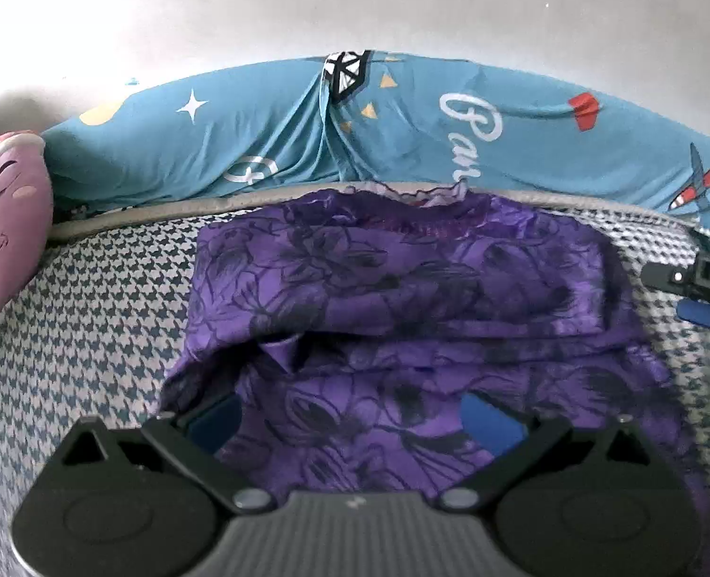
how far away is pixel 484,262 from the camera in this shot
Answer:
Approximately 30.1cm.
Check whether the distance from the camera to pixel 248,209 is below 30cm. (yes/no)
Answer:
No.
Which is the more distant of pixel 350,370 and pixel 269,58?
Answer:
Pixel 269,58.
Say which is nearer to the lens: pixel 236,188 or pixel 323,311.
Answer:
Pixel 323,311.
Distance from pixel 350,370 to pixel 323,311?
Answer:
Approximately 5.0cm.
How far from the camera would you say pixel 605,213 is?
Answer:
Approximately 39.8cm.
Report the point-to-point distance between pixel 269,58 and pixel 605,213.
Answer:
Approximately 52.1cm.
